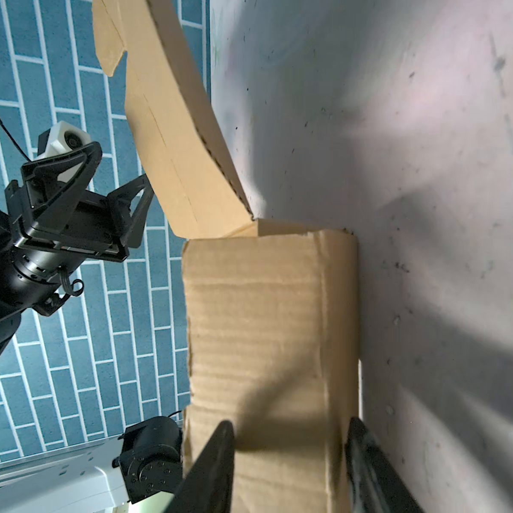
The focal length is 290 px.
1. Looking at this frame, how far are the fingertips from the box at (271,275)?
0.048 meters
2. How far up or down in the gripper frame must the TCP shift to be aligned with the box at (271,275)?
up by 0.044 meters
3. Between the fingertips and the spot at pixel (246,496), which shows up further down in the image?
the spot at pixel (246,496)
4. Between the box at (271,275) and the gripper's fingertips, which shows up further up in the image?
the box at (271,275)
